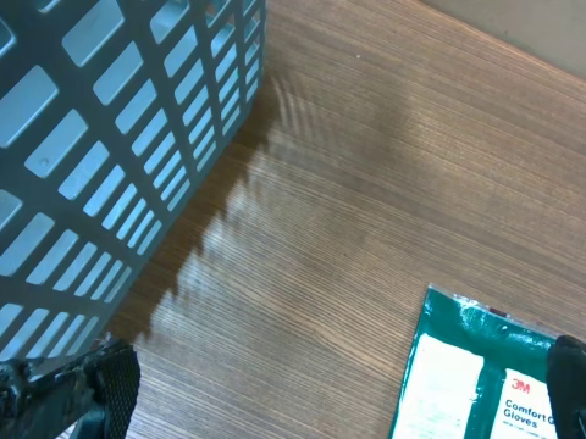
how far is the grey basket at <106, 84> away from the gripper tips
approximately 14.3 cm
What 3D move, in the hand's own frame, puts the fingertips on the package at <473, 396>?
9.9 cm right, 18.7 cm down, 14.5 cm forward
